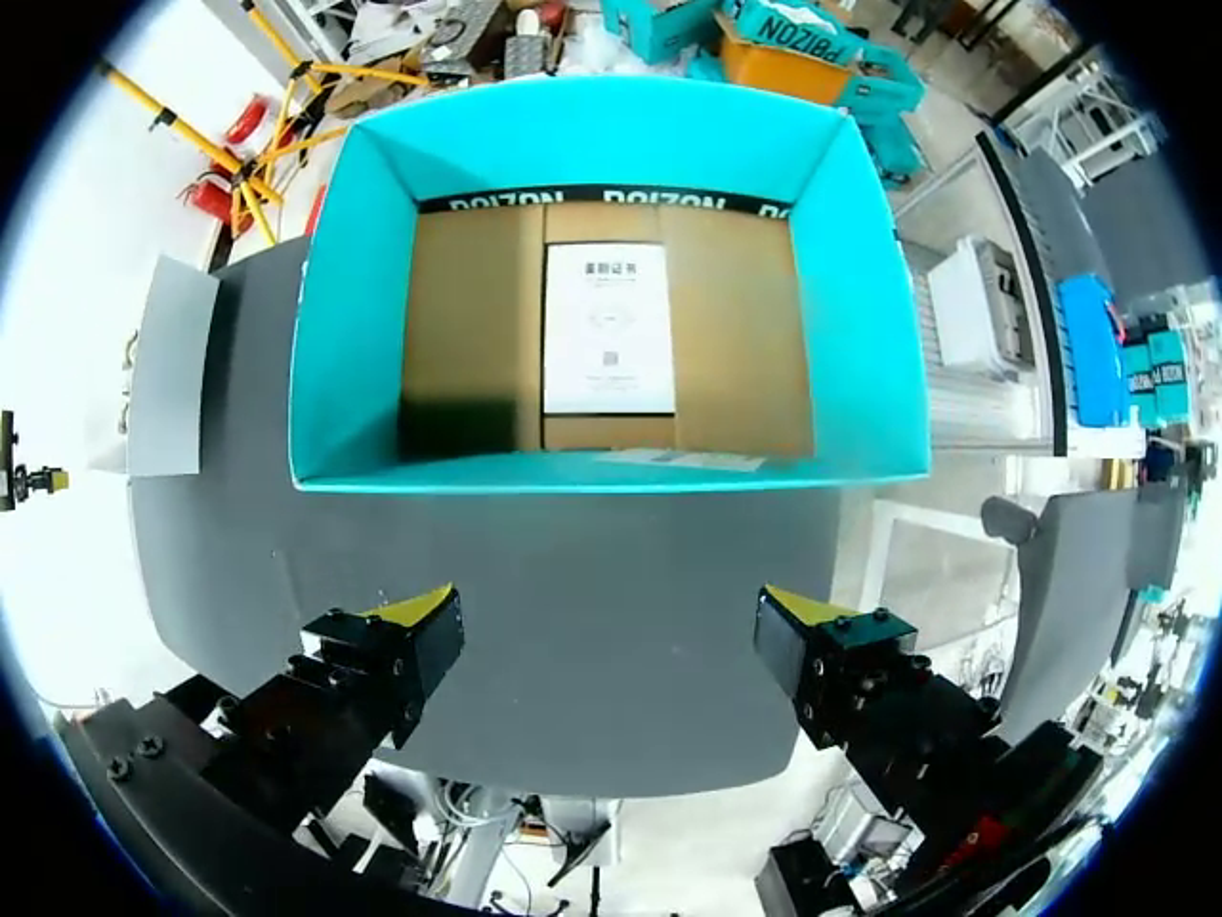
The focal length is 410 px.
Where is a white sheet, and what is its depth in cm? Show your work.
Position in the image: (608, 331)
Edges: (545, 329), (671, 329)
Span in pixels = 671 - 545 = 126 px
Actual span ≈ 11.2 cm
Distance from the camera = focal length · actual span / span in pixels = 410 · 11.2 / 126 = 36.4 cm
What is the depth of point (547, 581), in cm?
35.0
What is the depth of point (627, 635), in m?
0.352
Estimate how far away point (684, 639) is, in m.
0.353
